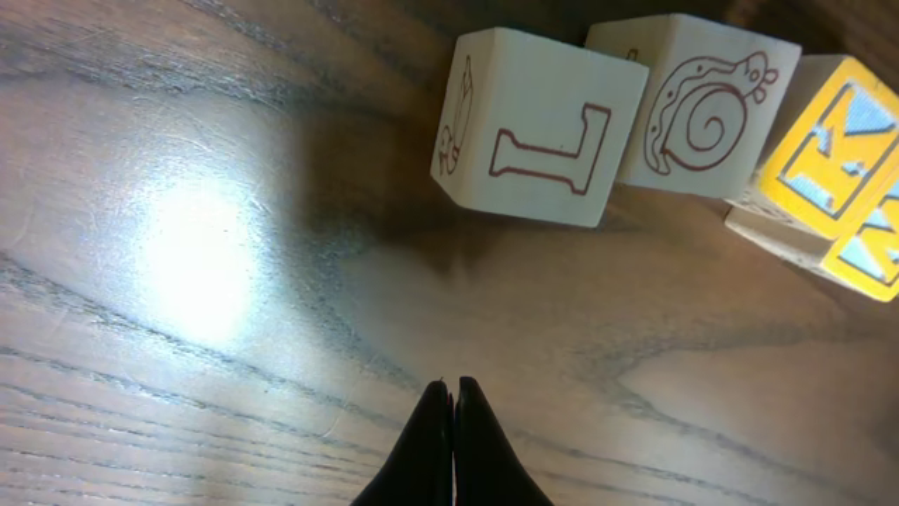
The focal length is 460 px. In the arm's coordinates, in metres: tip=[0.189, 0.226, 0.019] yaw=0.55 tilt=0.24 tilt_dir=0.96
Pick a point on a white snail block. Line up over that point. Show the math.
White snail block: at (697, 104)
Where the gripper would land: (418, 338)
Error right in the picture ≈ 0.047 m
Error up in the picture ≈ 0.063 m
Picture right, in the arm's axes = (cos(yaw), sin(yaw)) = (cos(0.55), sin(0.55)) = (0.853, 0.523)
Picture up, in the arm's axes = (-sin(yaw), cos(yaw)) = (-0.523, 0.853)
Move = error right × picture right + error up × picture up = 0.047 × (0.853, 0.523) + 0.063 × (-0.523, 0.853) = (0.007, 0.078) m
New position = tip + move = (0.189, 0.226) + (0.007, 0.078) = (0.196, 0.304) m
Length of the move = √(0.007² + 0.078²) = 0.078 m
Lined up to begin with (within 0.02 m)? 0.078 ≥ 0.02, so no
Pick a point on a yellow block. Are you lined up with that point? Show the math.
Yellow block: at (839, 155)
Where the gripper would land: (418, 338)
Error right in the picture ≈ 0.083 m
Error up in the picture ≈ 0.053 m
Picture right, in the arm's axes = (cos(yaw), sin(yaw)) = (cos(0.55), sin(0.55)) = (0.853, 0.523)
Picture up, in the arm's axes = (-sin(yaw), cos(yaw)) = (-0.523, 0.853)
Move = error right × picture right + error up × picture up = 0.083 × (0.853, 0.523) + 0.053 × (-0.523, 0.853) = (0.043, 0.089) m
New position = tip + move = (0.189, 0.226) + (0.043, 0.089) = (0.232, 0.315) m
Length of the move = √(0.043² + 0.089²) = 0.099 m
Lined up (within 0.02 m)? 0.099 ≥ 0.02, so no
